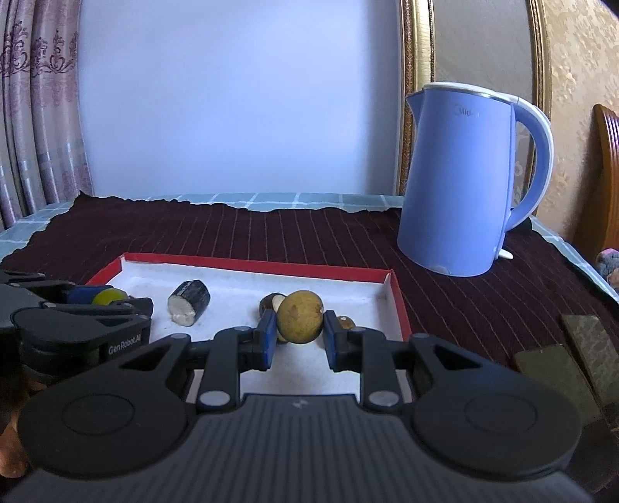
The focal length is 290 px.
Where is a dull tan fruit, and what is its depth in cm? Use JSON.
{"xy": [300, 316], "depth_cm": 12.8}
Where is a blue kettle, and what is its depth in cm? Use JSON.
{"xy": [460, 174], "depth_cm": 28.5}
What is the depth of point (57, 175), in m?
0.848
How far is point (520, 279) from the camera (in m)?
0.299
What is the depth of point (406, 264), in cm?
35.0
